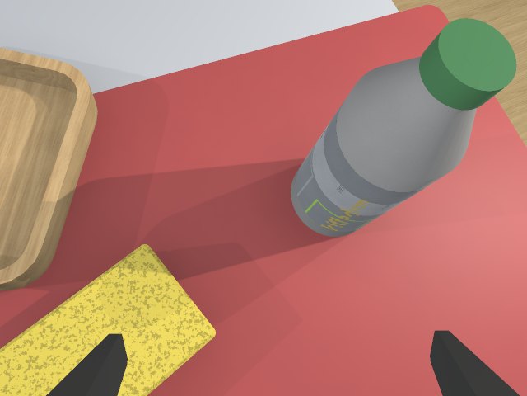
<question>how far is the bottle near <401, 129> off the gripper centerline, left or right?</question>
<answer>The lateral shift required before the jaws line up with the bottle near <401, 129> is 0.051 m right.</answer>
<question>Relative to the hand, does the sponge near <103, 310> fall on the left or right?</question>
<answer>To center on the sponge near <103, 310>, the arm must translate left.</answer>
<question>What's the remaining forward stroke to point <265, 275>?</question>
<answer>The approach depth from the fingertips to point <265, 275> is about 0.123 m.</answer>
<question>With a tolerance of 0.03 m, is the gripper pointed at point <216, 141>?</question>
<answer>No.</answer>
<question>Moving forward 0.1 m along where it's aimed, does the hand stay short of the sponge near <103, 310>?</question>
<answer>No.</answer>
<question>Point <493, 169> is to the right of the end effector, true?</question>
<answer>Yes.</answer>
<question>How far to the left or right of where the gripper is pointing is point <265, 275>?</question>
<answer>The side offset from the fingertips to point <265, 275> works out to 0.005 m left.</answer>
